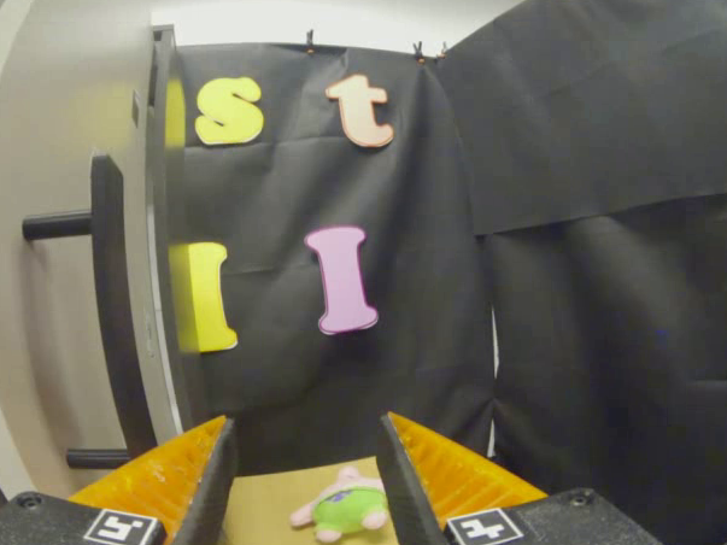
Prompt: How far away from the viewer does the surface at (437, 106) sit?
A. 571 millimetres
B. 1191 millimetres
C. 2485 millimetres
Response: B

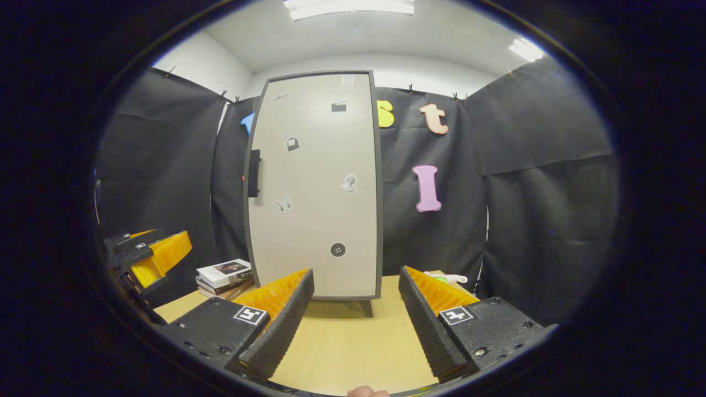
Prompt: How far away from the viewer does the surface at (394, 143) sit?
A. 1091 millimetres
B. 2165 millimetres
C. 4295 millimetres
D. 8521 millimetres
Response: A

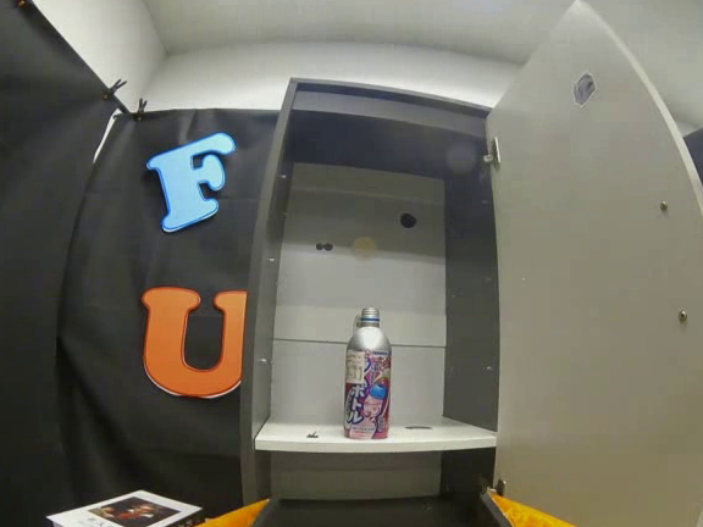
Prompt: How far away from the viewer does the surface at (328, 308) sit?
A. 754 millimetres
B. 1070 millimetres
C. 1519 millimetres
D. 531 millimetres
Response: A

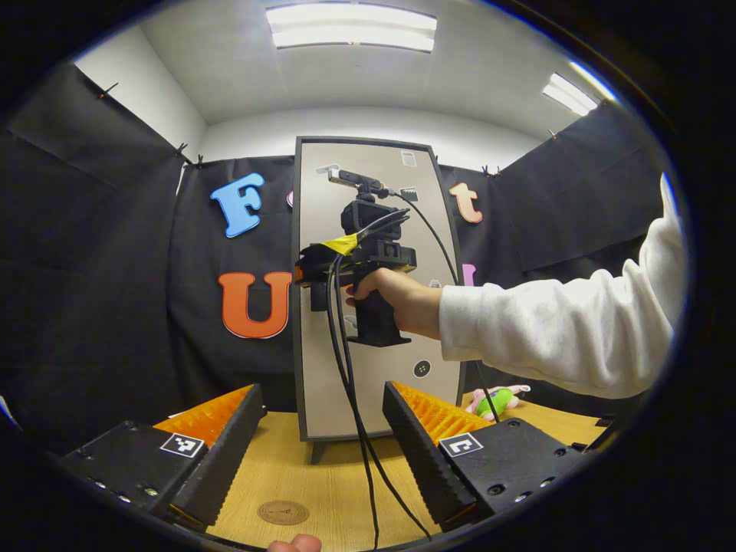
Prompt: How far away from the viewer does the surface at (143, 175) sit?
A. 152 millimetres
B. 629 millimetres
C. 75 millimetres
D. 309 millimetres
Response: B

